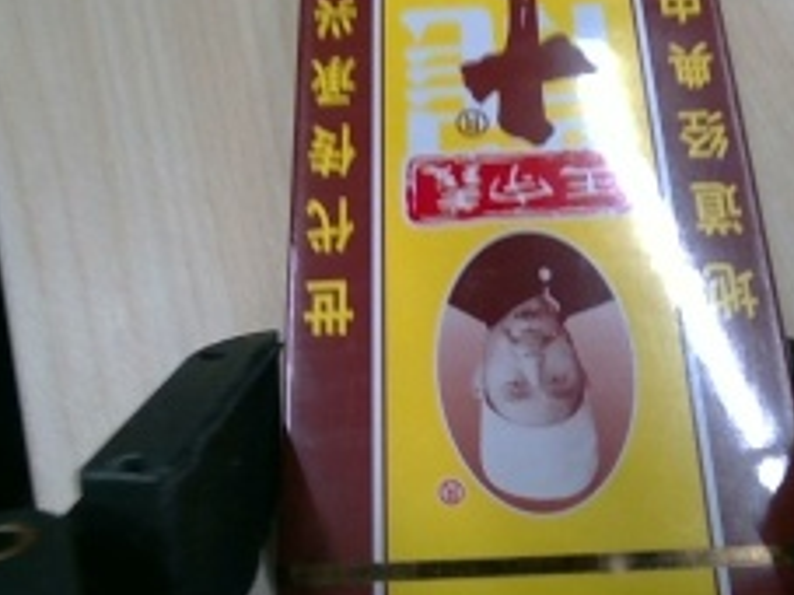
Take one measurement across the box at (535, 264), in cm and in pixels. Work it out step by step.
Real size ≈ 5.4 cm
Endpoints: (292, 264), (767, 264)
Size in pixels = 767 - 292 = 475 px
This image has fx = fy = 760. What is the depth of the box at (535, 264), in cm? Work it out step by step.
Distance from the camera = focal length * real size / size in pixels = 760 * 5.4 / 475 = 8.6 cm
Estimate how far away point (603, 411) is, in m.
0.081
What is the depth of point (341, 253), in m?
0.088
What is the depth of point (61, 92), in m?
0.130
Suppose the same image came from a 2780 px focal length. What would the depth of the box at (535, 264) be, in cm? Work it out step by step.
Distance from the camera = focal length * real size / size in pixels = 2780 * 5.4 / 475 = 31.6 cm
